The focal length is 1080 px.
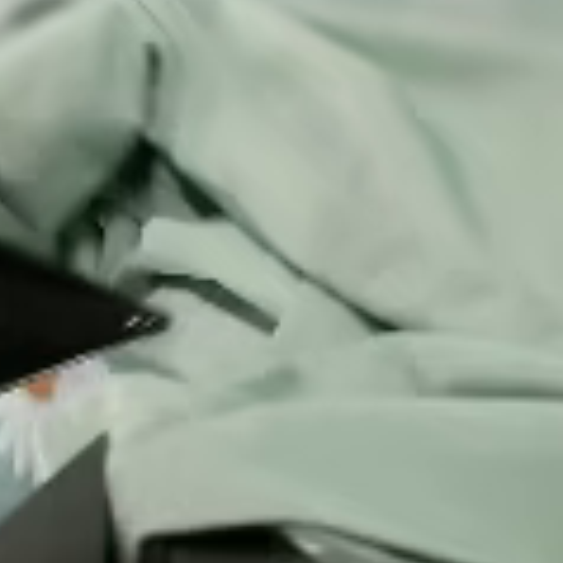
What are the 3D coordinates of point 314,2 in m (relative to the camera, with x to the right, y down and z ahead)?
(0.012, -0.105, 0.413)

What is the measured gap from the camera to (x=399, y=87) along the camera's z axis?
376 millimetres

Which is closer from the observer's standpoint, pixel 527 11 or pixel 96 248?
pixel 527 11

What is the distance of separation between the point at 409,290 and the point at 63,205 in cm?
15.9

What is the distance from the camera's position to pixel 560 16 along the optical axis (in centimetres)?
34.4

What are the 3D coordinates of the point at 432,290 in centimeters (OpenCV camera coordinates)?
(4.6, 0.3, 34.5)

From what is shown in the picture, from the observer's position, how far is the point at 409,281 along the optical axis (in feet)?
1.146

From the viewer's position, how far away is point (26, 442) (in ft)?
1.733

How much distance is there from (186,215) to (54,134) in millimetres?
62

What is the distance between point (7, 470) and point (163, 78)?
0.234 meters

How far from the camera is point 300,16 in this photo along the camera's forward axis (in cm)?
41.7

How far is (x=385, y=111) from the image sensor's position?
365 millimetres

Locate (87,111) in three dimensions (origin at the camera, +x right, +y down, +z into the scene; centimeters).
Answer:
(-7.5, -6.7, 41.6)

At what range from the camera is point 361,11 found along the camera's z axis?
15.56 inches

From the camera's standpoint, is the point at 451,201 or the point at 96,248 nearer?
the point at 451,201

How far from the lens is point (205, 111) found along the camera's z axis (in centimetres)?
41.0

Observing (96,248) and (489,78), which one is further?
(96,248)

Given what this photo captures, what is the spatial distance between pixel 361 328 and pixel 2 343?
0.143m

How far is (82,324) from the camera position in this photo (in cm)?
41.6

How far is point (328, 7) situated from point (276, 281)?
107mm

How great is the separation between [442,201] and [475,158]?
2.0 cm
